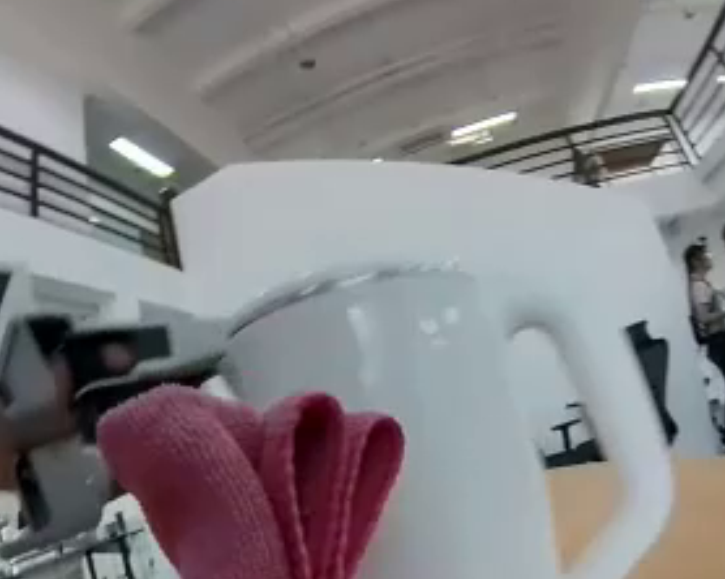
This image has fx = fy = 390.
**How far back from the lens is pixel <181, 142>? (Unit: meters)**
I'd estimate 5.065 m.

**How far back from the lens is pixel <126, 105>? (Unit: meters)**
I'd estimate 4.234 m.

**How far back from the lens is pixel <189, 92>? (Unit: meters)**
I'd estimate 5.561 m.

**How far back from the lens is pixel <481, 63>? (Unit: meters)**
I'd estimate 6.880 m.

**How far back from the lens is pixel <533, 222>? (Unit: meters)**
I'd estimate 3.157 m.

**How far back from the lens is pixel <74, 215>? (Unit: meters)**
I'd estimate 2.914 m.

